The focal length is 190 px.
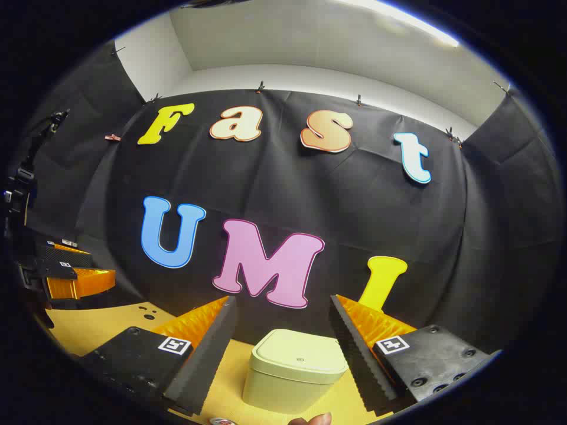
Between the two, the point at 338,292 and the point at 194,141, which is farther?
the point at 194,141

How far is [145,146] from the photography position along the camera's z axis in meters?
0.667

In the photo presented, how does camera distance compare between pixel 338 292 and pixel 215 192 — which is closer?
pixel 338 292

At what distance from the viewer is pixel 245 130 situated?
0.704m

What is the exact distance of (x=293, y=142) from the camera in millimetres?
686

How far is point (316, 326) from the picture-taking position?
573 millimetres

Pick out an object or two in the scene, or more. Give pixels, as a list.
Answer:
- wooden bench (99, 327)
- pop can (222, 421)

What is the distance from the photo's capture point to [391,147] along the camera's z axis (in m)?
0.648

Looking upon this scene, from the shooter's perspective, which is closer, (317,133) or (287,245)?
(287,245)

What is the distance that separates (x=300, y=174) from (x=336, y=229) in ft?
0.819

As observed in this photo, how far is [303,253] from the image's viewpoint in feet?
1.980

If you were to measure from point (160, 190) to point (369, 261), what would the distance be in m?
0.833

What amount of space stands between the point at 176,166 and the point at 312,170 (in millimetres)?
523

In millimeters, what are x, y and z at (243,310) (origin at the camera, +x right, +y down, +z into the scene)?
(-149, 415, 609)

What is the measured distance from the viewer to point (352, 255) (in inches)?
23.03

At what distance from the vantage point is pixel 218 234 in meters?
0.641

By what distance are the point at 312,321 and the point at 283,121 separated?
899 millimetres

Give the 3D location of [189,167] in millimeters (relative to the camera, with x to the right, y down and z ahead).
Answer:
(-358, -200, 648)
